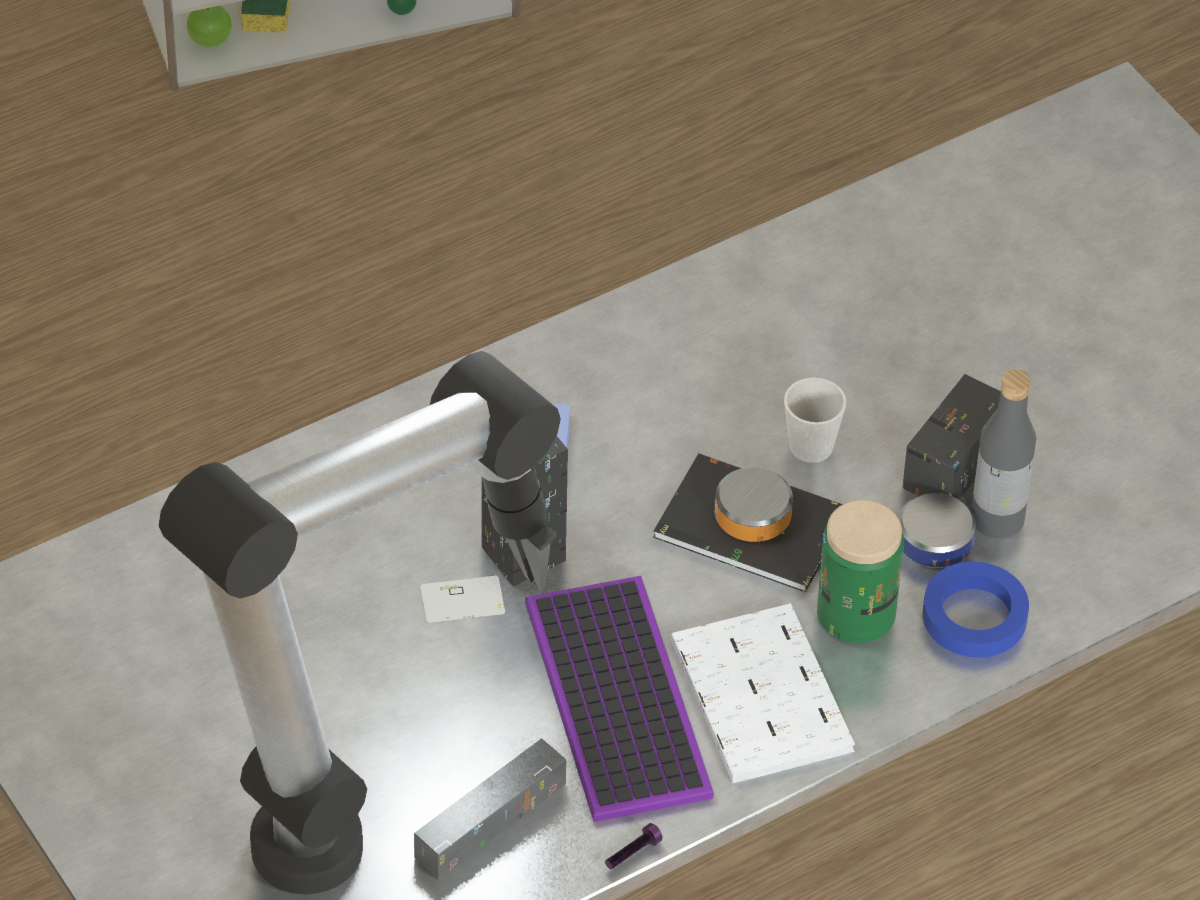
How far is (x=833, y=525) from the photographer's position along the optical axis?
474.0cm

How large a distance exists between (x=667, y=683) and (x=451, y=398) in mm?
558

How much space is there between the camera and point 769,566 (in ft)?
16.011

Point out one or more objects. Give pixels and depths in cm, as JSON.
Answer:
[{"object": "keyboard", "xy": [618, 699], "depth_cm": 475.1}, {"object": "box", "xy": [950, 441], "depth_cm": 491.9}]

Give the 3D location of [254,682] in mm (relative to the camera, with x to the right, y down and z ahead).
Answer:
(-335, 225, 4323)

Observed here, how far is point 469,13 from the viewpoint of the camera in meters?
6.375

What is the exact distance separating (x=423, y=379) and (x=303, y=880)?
0.720m

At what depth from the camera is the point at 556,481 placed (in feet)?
15.681

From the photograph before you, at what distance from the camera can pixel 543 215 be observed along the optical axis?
6.130 m

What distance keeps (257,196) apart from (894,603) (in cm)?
163.7

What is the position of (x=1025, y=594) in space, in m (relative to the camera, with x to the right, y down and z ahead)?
(0.462, 0.157, 4.846)

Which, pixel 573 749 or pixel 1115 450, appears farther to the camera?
pixel 1115 450

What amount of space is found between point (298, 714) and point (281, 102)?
202.5 centimetres

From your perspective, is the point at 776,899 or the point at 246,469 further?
the point at 776,899

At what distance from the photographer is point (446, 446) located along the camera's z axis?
4.303m

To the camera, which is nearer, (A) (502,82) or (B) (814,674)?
(B) (814,674)

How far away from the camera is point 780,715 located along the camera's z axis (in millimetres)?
4746

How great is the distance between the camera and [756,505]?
489.1 cm
